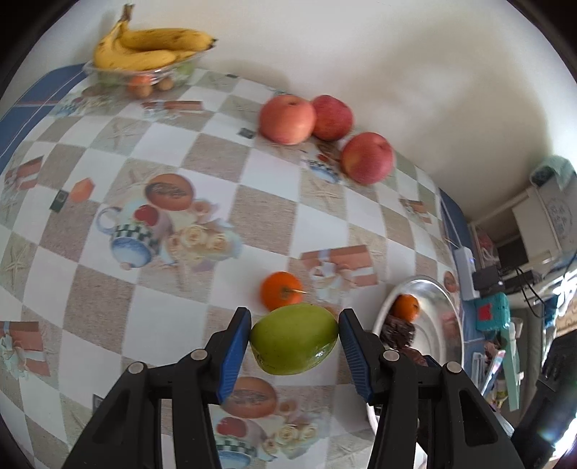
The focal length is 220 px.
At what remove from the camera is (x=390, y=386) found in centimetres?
5.9

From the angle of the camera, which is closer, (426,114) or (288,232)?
(288,232)

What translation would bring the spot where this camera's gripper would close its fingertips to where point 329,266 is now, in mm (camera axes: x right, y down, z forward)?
(38, -22, 96)

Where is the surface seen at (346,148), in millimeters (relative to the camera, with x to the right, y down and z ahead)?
(74, -144, 274)

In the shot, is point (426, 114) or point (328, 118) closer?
point (328, 118)

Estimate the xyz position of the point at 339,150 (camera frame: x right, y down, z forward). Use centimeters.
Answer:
(7.4, -16.2, 31.5)

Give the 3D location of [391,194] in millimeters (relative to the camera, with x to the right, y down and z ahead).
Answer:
(167, -99, 335)

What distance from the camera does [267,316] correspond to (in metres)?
0.104

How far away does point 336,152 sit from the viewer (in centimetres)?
31.0

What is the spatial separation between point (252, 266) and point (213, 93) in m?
0.271

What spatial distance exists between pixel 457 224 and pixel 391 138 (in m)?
0.281

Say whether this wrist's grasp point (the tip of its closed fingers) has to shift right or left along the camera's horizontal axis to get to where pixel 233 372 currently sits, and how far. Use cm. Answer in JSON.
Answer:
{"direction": "left", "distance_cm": 2.3}

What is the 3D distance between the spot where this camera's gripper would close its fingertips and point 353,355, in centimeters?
5.3

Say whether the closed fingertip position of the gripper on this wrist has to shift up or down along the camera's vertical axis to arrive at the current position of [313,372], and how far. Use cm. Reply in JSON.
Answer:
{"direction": "down", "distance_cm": 7.4}

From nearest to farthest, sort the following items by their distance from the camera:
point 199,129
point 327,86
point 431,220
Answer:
point 199,129, point 327,86, point 431,220

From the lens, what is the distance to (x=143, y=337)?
13.4 centimetres

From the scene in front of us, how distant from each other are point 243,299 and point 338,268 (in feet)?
0.341

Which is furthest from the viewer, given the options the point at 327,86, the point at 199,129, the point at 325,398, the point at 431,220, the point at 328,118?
the point at 431,220

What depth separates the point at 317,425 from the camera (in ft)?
0.536

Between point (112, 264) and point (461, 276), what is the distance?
0.553 meters

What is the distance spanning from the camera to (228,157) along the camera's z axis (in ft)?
0.711

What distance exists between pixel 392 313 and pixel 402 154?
357 millimetres

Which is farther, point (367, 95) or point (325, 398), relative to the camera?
point (367, 95)

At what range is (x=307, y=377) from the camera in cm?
17.9

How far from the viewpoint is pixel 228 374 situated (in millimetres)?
71

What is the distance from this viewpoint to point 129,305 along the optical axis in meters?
0.137

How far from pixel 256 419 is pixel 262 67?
475 mm
